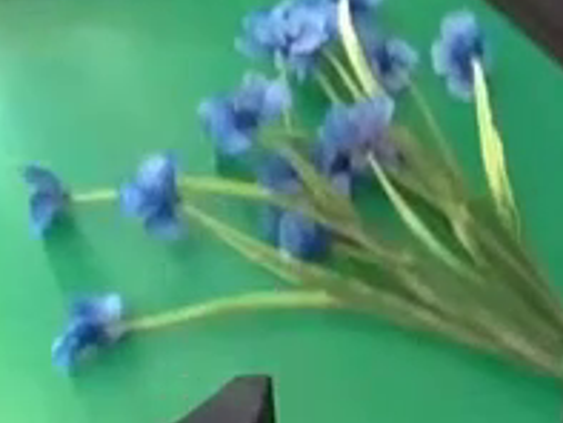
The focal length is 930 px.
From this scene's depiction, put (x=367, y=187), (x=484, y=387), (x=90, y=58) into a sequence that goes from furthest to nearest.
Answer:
(x=90, y=58), (x=367, y=187), (x=484, y=387)

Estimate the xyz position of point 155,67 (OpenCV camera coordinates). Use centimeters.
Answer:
(-5.9, -6.8, 45.0)

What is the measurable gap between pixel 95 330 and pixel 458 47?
0.652ft

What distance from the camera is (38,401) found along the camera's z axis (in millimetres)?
339

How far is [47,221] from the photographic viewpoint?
0.393 meters

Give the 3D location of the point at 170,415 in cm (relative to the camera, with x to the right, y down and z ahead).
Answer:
(-3.9, 7.3, 32.9)

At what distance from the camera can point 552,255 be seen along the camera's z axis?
355 mm

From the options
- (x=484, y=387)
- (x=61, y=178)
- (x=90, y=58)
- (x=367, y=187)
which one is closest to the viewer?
(x=484, y=387)

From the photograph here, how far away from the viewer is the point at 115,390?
0.339m

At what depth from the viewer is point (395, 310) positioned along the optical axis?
33.7cm

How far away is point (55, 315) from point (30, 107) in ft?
0.401

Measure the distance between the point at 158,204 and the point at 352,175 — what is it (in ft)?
0.249

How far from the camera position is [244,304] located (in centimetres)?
35.2

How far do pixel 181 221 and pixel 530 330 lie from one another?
143 mm

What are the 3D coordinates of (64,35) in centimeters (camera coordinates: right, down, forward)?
(-10.7, -8.7, 47.2)

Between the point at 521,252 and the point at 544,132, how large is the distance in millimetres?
81

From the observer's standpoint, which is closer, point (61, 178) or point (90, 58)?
point (61, 178)

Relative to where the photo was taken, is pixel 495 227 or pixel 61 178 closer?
pixel 495 227

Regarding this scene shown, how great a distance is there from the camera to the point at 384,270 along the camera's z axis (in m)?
0.345

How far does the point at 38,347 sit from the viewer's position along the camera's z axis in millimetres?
355

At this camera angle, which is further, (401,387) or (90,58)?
(90,58)

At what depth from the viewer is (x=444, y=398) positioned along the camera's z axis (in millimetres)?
321

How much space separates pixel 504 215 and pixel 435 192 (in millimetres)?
27
